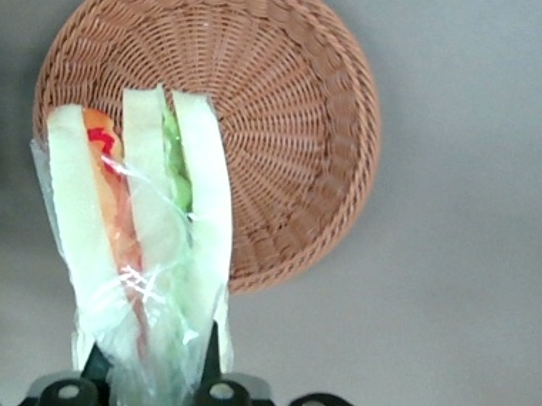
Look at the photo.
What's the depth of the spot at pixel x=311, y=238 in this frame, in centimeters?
About 49.4 cm from the camera.

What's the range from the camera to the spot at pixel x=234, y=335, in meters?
That's 0.589 m.

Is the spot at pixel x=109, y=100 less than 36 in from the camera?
yes

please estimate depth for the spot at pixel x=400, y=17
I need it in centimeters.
It's roughly 47.3 cm from the lens.

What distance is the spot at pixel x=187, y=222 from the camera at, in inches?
Somewhere near 5.9 in.

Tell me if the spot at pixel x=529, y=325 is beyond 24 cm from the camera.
yes

